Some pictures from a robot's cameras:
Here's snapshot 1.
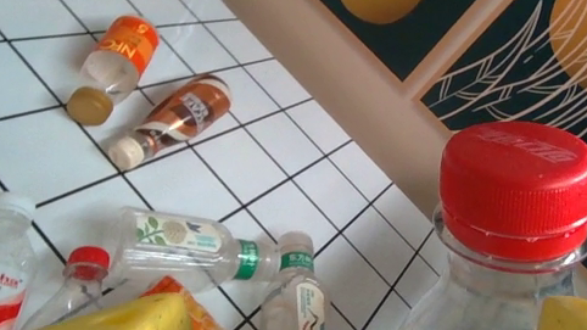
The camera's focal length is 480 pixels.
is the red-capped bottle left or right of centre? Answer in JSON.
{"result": "right"}
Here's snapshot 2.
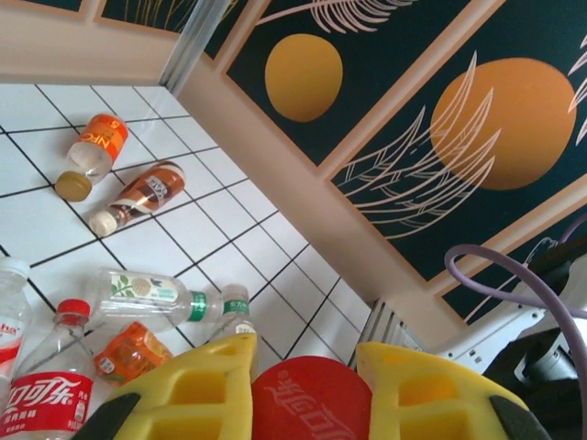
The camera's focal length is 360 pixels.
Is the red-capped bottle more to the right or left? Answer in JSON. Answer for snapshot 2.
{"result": "left"}
